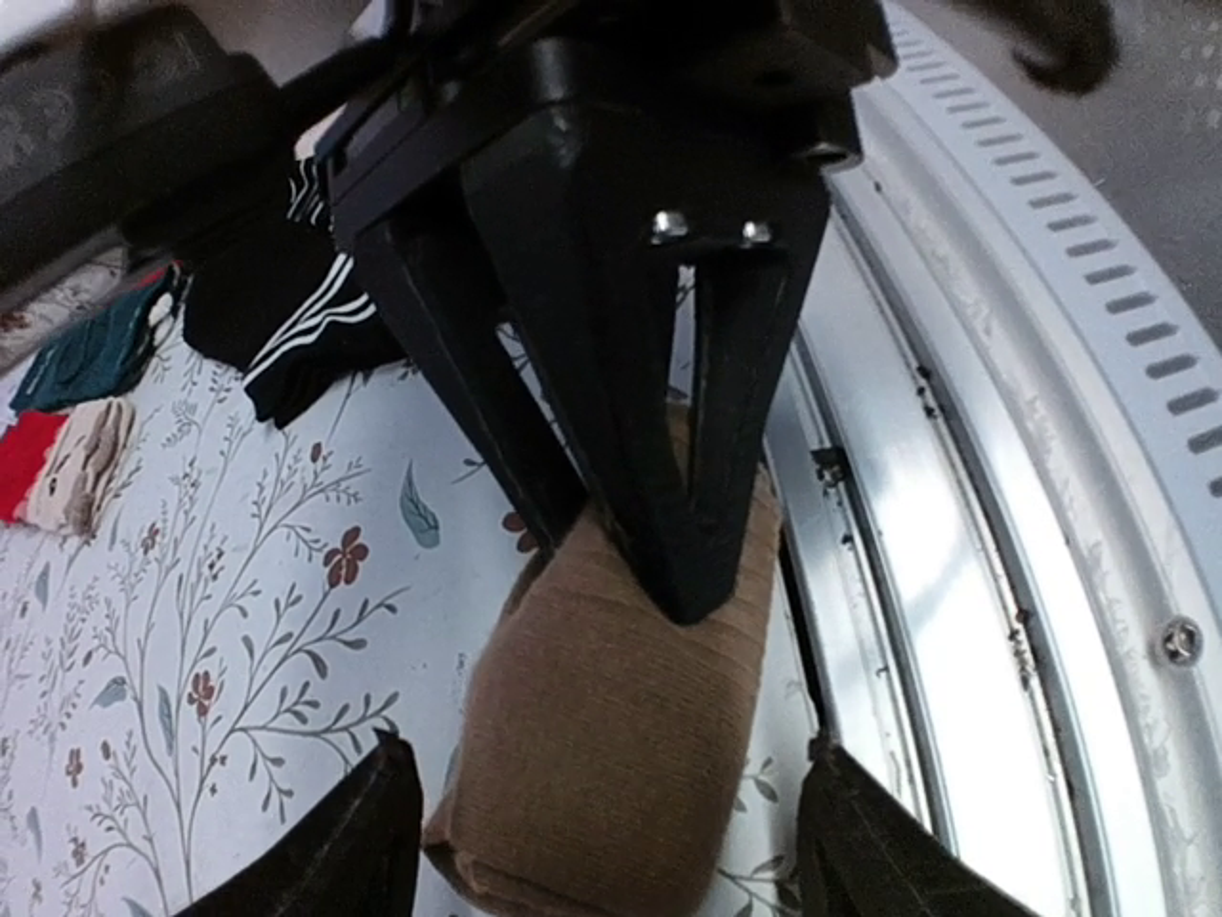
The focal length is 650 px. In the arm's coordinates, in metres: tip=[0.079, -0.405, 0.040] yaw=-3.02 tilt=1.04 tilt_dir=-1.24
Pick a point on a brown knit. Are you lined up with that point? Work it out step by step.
Brown knit: at (587, 803)
Going straight down, the gripper lands at: (607, 779)
Gap right in the picture: about 0.002 m
Gap up in the picture: about -0.004 m
Picture right, in the arm's axes = (cos(yaw), sin(yaw)) = (cos(-3.02), sin(-3.02)) = (-0.993, -0.121)
Picture up, in the arm's axes = (-sin(yaw), cos(yaw)) = (0.121, -0.993)
Move = gap right * picture right + gap up * picture up = 0.002 * (-0.993, -0.121) + (-0.004) * (0.121, -0.993) = (-0.002, 0.004) m
Target = tip + move = (0.079, -0.405) + (-0.002, 0.004) = (0.077, -0.401) m
Distance to move = sqrt((-0.002)^2 + 0.004^2) = 0.004 m
Lined up (within 0.02 m)? 0.004 < 0.02, so yes
